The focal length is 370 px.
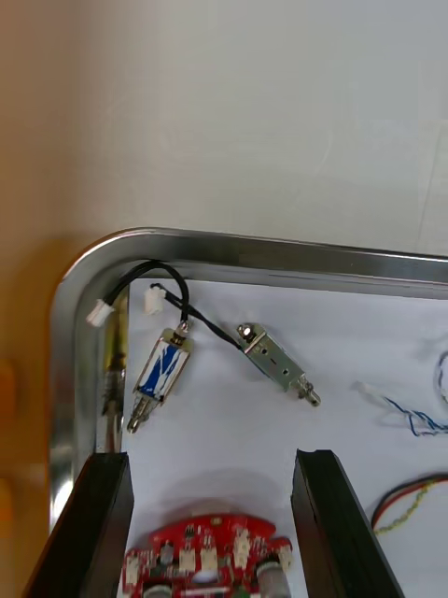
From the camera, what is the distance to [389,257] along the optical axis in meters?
0.149

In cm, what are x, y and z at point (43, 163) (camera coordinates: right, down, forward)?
(-7.1, -5.2, 15.0)

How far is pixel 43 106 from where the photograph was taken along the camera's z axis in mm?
146

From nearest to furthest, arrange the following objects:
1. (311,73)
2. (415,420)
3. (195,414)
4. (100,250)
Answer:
1. (100,250)
2. (311,73)
3. (195,414)
4. (415,420)

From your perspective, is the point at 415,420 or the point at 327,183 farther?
the point at 415,420

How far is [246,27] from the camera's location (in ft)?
0.497

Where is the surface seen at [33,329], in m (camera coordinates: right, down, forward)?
(-0.082, 0.018, 0.164)

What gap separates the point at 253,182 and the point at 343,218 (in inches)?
1.89

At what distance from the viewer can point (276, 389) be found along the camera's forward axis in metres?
0.188

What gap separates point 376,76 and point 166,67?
95 millimetres

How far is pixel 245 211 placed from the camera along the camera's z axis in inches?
6.59

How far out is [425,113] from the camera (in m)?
0.173

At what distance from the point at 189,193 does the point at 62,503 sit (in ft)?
0.469

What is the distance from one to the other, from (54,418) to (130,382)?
0.128ft

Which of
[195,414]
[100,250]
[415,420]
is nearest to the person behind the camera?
[100,250]

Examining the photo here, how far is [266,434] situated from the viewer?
193 mm

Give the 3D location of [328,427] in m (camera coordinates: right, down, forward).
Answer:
(0.061, 0.075, 0.198)

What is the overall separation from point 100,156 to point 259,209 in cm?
7.3

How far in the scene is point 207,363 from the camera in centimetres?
17.9

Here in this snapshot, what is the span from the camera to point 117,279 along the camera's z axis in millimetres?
142

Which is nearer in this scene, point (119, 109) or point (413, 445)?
point (119, 109)

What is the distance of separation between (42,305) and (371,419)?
18.0 centimetres
